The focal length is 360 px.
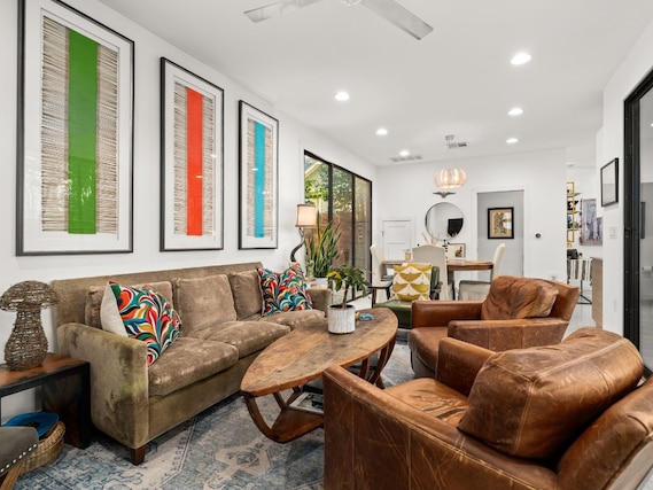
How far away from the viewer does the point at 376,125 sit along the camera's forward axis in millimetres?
5151

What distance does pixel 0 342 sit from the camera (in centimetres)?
212

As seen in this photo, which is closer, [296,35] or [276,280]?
[296,35]

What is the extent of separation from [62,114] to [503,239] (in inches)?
283

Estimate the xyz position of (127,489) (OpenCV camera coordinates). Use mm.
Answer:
(-898, 1109, 1674)

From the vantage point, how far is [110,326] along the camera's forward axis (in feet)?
7.02

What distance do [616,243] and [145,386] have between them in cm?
409

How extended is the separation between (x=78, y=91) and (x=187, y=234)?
1290 millimetres

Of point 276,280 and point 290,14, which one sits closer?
point 290,14

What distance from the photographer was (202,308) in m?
2.90

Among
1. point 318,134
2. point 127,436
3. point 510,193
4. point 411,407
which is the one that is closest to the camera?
point 411,407

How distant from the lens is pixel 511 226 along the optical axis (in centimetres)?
713

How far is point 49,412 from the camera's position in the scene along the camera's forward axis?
7.03 ft

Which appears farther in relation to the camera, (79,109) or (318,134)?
(318,134)

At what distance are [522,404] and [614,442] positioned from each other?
0.55 ft

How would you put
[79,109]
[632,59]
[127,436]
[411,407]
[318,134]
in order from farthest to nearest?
1. [318,134]
2. [632,59]
3. [79,109]
4. [127,436]
5. [411,407]

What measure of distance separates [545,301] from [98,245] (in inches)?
120

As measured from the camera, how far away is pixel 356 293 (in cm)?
657

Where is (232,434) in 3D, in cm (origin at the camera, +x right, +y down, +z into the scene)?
(-55, 110, 213)

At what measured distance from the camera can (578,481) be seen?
0.72 metres

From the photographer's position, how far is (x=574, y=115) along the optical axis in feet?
15.2

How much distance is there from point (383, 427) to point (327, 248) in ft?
13.6

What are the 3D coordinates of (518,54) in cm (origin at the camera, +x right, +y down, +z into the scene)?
(170, -169, 314)
